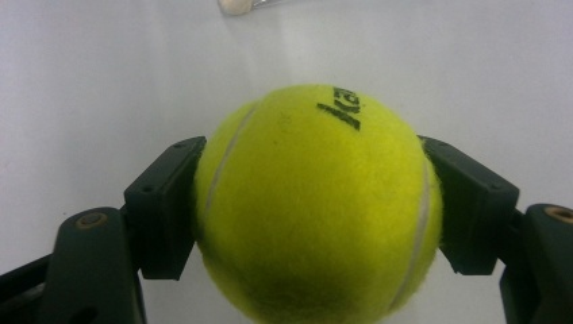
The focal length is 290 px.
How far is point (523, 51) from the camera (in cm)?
12.2
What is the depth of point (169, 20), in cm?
11.7
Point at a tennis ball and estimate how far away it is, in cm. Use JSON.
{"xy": [316, 227], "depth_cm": 6.1}
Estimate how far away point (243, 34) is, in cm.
11.8
